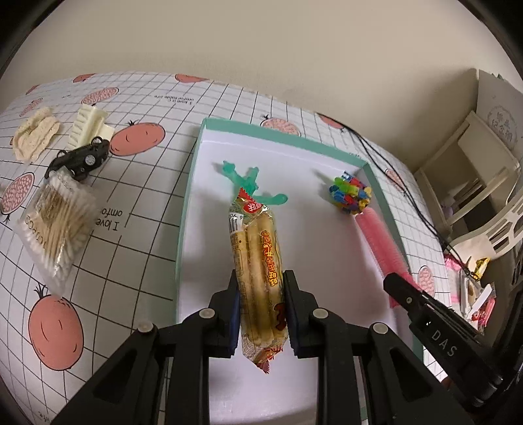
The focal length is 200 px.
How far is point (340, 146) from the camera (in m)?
0.313
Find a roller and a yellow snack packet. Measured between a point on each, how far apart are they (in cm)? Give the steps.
Roller: pixel (379, 245), depth ≈ 17.1 cm
Yellow snack packet: pixel (258, 258), depth ≈ 10.3 cm
Gap across the image ≈ 11.7 cm
Depth gap = 17.1 − 10.3 = 6.8 cm
Total distance = √(gap across the image² + depth gap²) = √(11.7² + 6.8²) = 13.5 cm
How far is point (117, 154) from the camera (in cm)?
16.7
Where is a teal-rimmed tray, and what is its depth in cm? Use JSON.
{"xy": [188, 195], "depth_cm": 14.1}
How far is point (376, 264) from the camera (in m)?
0.202
